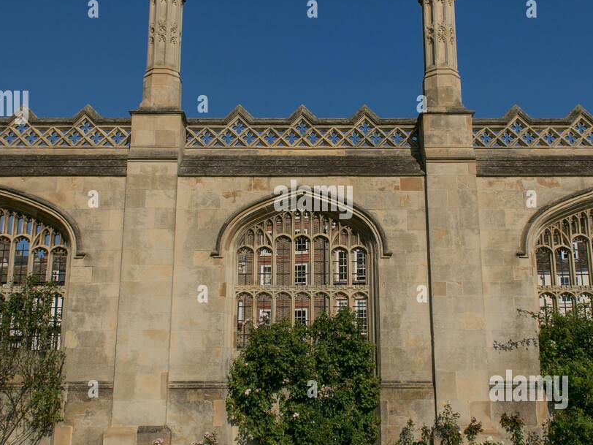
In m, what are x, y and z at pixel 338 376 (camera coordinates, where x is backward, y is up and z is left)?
(-14.24, -3.00, -0.82)

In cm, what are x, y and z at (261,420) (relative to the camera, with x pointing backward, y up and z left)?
(-1414, -382, 68)

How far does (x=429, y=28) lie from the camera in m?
16.4

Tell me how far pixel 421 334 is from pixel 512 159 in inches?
172

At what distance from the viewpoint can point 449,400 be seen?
13770 mm

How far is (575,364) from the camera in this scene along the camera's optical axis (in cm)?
1388

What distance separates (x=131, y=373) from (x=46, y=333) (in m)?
2.03

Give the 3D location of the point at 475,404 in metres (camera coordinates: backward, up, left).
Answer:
(-13.80, -3.45, -3.40)

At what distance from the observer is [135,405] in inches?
547

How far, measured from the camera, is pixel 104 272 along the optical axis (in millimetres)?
14790

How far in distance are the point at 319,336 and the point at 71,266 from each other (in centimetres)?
518

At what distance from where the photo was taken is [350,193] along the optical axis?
1533cm

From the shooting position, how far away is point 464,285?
14.4 m

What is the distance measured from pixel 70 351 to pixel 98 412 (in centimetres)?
131

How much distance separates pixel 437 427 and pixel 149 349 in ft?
18.6

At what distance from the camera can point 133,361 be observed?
14.1 m

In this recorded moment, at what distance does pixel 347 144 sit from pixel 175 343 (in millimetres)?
5663

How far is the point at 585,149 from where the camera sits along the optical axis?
52.6 feet
